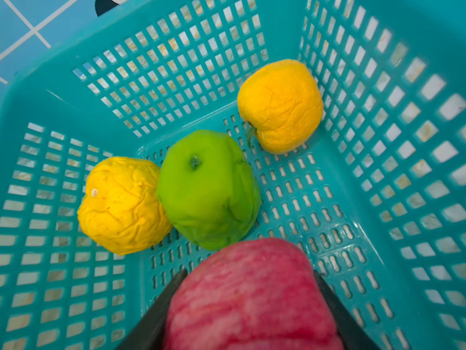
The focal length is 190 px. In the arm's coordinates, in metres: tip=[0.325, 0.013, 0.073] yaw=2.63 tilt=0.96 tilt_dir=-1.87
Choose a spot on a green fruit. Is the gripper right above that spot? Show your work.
Green fruit: pixel (208, 191)
Where the gripper would land: (241, 280)
Gap right in the picture ≈ -0.015 m
Gap up in the picture ≈ 0.041 m
Picture right, in the arm's axes = (cos(yaw), sin(yaw)) = (cos(2.63), sin(2.63)) = (-0.872, 0.490)
Picture up, in the arm's axes = (-sin(yaw), cos(yaw)) = (-0.490, -0.872)
Move = gap right * picture right + gap up * picture up = -0.015 * (-0.872, 0.490) + 0.041 * (-0.490, -0.872) = (-0.007, -0.043) m
New position = tip + move = (0.325, 0.013) + (-0.007, -0.043) = (0.318, -0.030) m
Distance to move = sqrt((-0.007)^2 + (-0.043)^2) = 0.044 m
Lined up (within 0.02 m)? 0.044 >= 0.02, so no
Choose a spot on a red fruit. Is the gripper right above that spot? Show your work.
Red fruit: pixel (251, 302)
Where the gripper would land: (241, 280)
Gap right in the picture ≈ 0.014 m
Gap up in the picture ≈ -0.004 m
Picture right, in the arm's axes = (cos(yaw), sin(yaw)) = (cos(2.63), sin(2.63)) = (-0.872, 0.490)
Picture up, in the arm's axes = (-sin(yaw), cos(yaw)) = (-0.490, -0.872)
Move = gap right * picture right + gap up * picture up = 0.014 * (-0.872, 0.490) + (-0.004) * (-0.490, -0.872) = (-0.010, 0.010) m
New position = tip + move = (0.325, 0.013) + (-0.010, 0.010) = (0.315, 0.023) m
Distance to move = sqrt((-0.010)^2 + 0.010^2) = 0.014 m
Lined up (within 0.02 m)? 0.014 < 0.02, so yes
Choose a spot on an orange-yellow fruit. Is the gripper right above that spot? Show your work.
Orange-yellow fruit: pixel (281, 106)
Where the gripper would land: (241, 280)
Gap right in the picture ≈ 0.028 m
Gap up in the picture ≈ 0.095 m
Picture right, in the arm's axes = (cos(yaw), sin(yaw)) = (cos(2.63), sin(2.63)) = (-0.872, 0.490)
Picture up, in the arm's axes = (-sin(yaw), cos(yaw)) = (-0.490, -0.872)
Move = gap right * picture right + gap up * picture up = 0.028 * (-0.872, 0.490) + 0.095 * (-0.490, -0.872) = (-0.071, -0.069) m
New position = tip + move = (0.325, 0.013) + (-0.071, -0.069) = (0.254, -0.056) m
Distance to move = sqrt((-0.071)^2 + (-0.069)^2) = 0.099 m
Lined up (within 0.02 m)? 0.099 >= 0.02, so no
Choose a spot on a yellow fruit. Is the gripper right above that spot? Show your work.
Yellow fruit: pixel (123, 206)
Where the gripper would land: (241, 280)
Gap right in the picture ≈ -0.079 m
Gap up in the picture ≈ 0.041 m
Picture right, in the arm's axes = (cos(yaw), sin(yaw)) = (cos(2.63), sin(2.63)) = (-0.872, 0.490)
Picture up, in the arm's axes = (-sin(yaw), cos(yaw)) = (-0.490, -0.872)
Move = gap right * picture right + gap up * picture up = -0.079 * (-0.872, 0.490) + 0.041 * (-0.490, -0.872) = (0.049, -0.074) m
New position = tip + move = (0.325, 0.013) + (0.049, -0.074) = (0.374, -0.061) m
Distance to move = sqrt(0.049^2 + (-0.074)^2) = 0.089 m
Lined up (within 0.02 m)? 0.089 >= 0.02, so no
